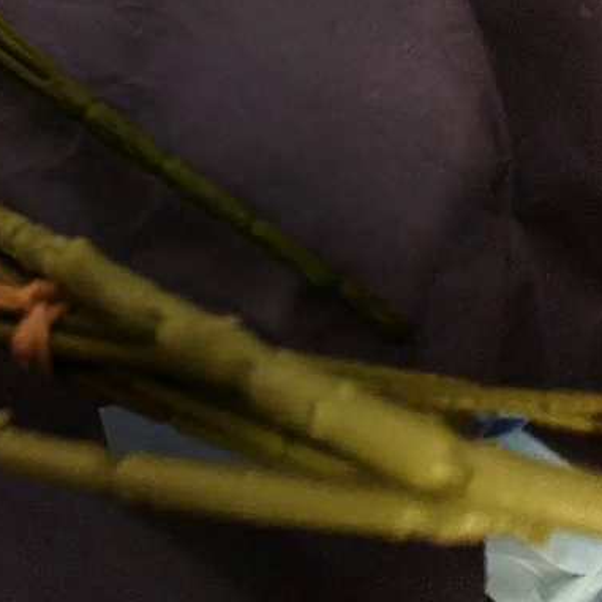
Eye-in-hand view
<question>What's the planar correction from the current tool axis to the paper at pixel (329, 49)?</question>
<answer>Right 0.6 cm and up 7.9 cm.</answer>
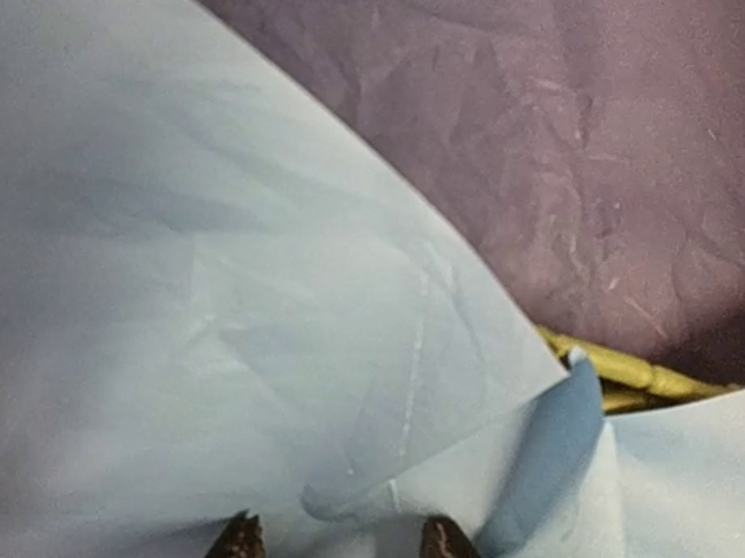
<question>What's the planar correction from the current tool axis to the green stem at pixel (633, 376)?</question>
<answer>Right 5.1 cm and up 3.3 cm.</answer>
